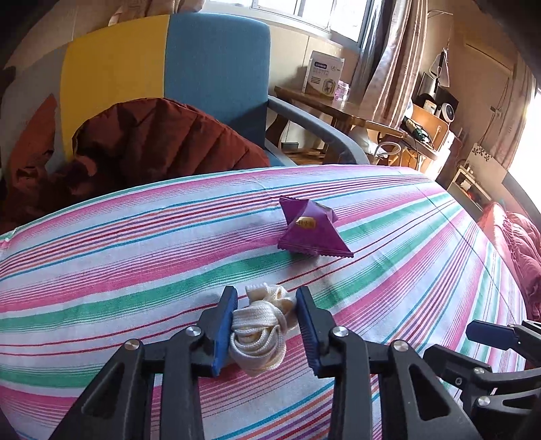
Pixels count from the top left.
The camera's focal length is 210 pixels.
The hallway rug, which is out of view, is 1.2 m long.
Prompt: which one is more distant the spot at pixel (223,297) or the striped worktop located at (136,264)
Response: the striped worktop located at (136,264)

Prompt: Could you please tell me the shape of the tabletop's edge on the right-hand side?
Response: The edge of the tabletop is curved and rounded.

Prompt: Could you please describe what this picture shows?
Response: A gripper's two dark fingers with blue inner sides are at a knotted bundle of cream-coloured cloth on a colourful striped table, with a purple item further back and chairs, a desk and curtains behind.

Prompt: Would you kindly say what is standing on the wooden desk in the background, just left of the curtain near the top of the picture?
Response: A cardboard box

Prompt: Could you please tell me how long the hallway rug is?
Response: 1.2 m

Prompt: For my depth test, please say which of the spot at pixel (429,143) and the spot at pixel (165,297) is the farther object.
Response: the spot at pixel (429,143)

